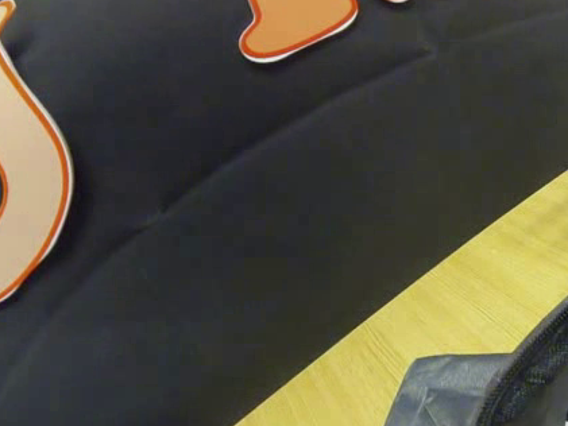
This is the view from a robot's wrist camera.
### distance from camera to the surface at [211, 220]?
~46.7 cm

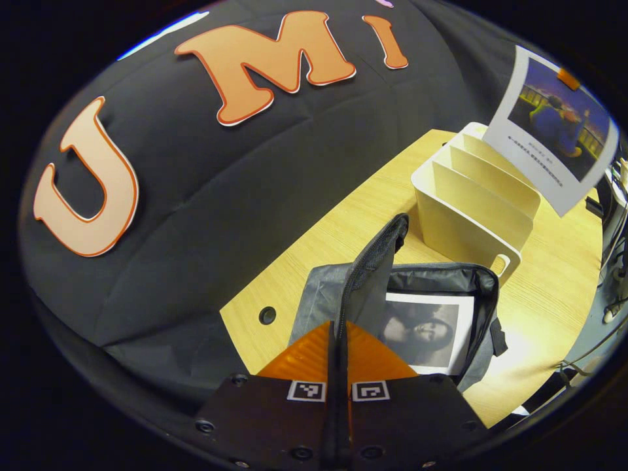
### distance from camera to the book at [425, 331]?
~28.9 cm

